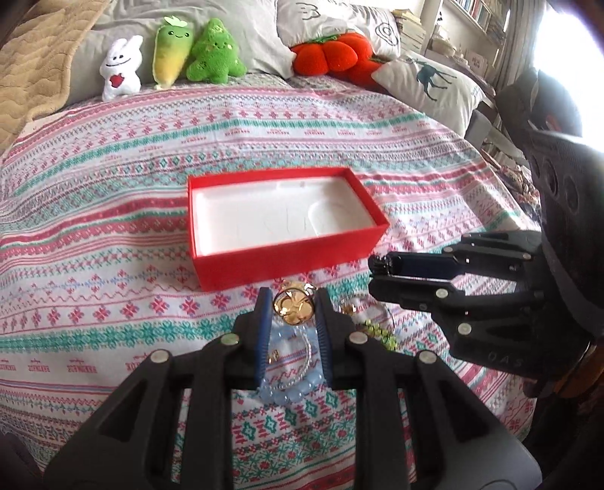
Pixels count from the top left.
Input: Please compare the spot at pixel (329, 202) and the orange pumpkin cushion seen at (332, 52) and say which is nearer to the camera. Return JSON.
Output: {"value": "spot at pixel (329, 202)"}
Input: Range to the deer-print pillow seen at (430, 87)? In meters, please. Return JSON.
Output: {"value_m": 0.583}
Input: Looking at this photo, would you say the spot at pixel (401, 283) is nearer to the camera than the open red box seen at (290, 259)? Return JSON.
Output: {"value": true}
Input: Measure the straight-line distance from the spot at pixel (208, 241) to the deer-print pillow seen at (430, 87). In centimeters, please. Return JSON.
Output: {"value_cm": 87.2}
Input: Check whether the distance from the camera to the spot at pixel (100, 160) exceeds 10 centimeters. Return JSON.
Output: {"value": true}
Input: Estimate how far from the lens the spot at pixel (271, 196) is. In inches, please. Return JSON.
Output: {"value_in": 9.2}
